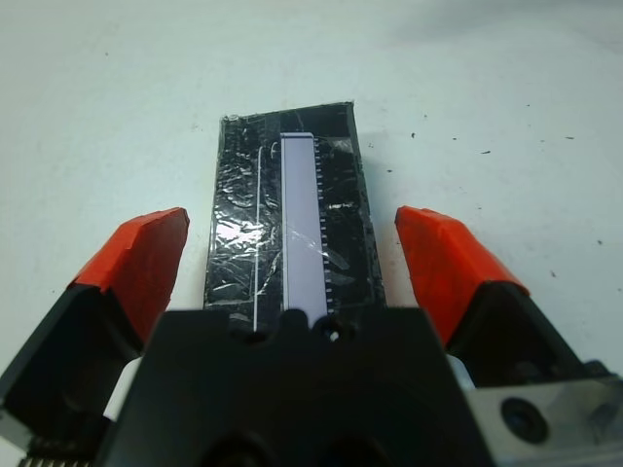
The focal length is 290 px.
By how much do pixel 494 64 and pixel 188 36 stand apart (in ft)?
0.603

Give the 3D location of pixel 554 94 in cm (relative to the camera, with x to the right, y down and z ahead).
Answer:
(11.6, -6.7, 12.7)

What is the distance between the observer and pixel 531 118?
0.406 ft

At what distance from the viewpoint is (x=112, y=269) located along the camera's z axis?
0.076 meters

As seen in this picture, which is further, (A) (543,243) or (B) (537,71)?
(B) (537,71)

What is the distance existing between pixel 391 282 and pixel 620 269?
0.074 metres

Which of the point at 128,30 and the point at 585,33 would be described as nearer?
the point at 585,33

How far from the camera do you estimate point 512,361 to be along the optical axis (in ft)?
0.215

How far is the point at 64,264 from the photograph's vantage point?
13.1 centimetres

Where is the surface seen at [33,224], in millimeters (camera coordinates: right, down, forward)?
(-129, -10, 144)

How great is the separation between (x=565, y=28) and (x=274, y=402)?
22.1cm

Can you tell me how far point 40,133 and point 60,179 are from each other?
0.049 meters

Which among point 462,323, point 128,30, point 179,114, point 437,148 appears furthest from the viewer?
point 128,30

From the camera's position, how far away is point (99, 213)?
0.140 metres

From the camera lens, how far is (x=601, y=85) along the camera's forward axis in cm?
12.5

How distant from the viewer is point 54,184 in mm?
154

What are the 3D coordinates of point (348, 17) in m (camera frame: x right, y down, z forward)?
(0.033, -0.136, 0.174)

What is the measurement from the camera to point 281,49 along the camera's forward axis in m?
0.172

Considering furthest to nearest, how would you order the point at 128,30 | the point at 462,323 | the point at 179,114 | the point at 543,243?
1. the point at 128,30
2. the point at 179,114
3. the point at 543,243
4. the point at 462,323

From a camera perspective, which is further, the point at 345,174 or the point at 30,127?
the point at 30,127

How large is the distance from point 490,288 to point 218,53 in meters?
0.193

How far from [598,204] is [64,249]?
219mm

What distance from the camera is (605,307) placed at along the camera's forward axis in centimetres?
8.9
